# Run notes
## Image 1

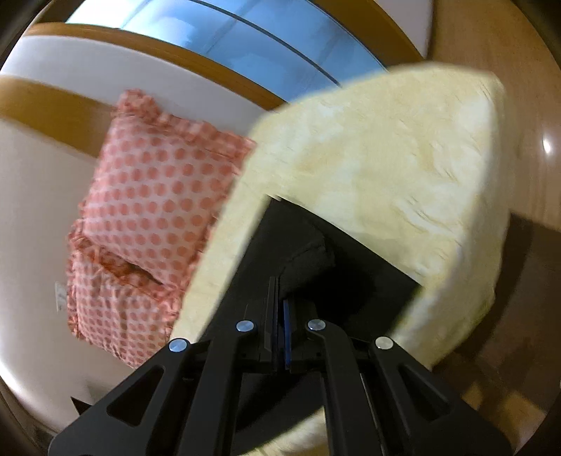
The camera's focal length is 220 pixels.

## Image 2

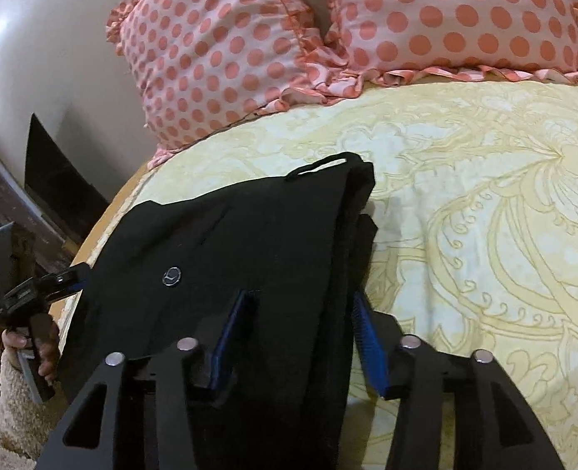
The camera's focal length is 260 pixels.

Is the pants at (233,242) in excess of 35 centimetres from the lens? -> no
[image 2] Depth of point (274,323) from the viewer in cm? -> Maybe 9.3 centimetres.
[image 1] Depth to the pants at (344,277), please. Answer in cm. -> That's 13.1 centimetres.
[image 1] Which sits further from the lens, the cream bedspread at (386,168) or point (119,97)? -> Probably point (119,97).
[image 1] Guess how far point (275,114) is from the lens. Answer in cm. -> Maybe 38.4 centimetres.
